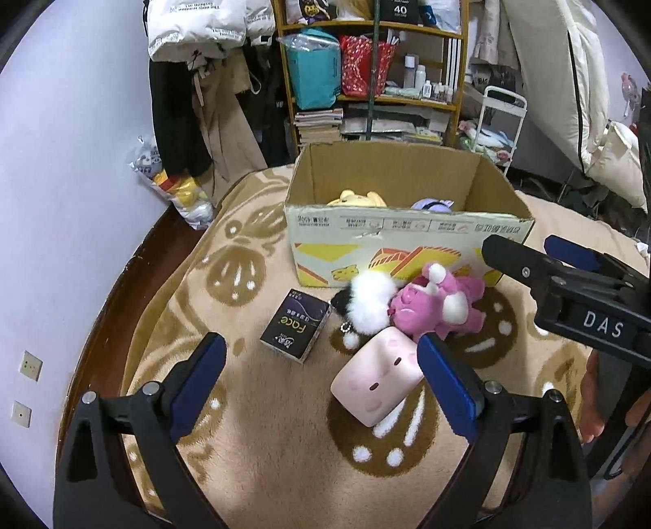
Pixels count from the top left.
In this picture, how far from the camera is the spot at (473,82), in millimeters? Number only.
689
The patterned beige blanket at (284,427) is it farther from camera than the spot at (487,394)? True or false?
true
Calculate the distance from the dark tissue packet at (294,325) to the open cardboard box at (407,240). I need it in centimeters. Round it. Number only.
13
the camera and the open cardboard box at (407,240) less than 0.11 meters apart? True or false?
false
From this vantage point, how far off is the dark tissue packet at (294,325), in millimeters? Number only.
231
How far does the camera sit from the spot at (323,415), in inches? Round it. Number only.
8
